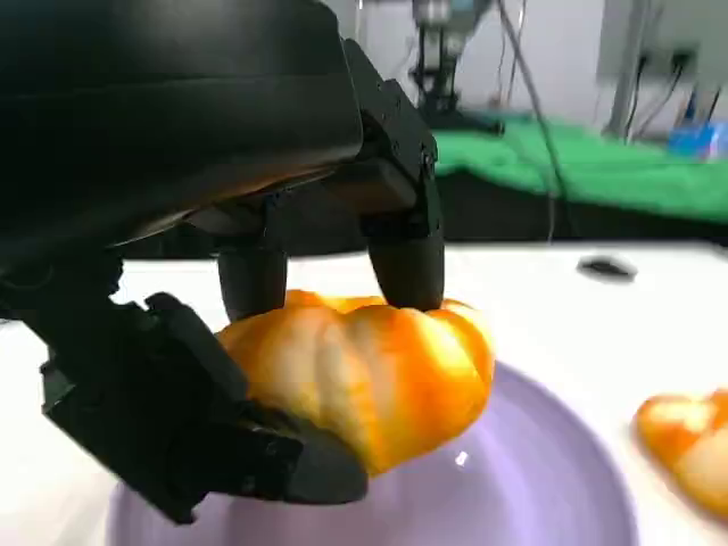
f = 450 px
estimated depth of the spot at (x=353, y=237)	0.497 meters
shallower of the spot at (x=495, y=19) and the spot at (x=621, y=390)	The spot at (x=621, y=390)
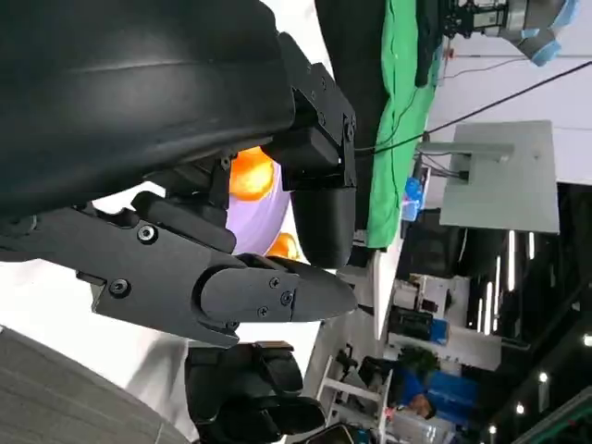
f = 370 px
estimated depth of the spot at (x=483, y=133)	1.321 meters
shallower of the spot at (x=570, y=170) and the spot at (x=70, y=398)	The spot at (x=70, y=398)
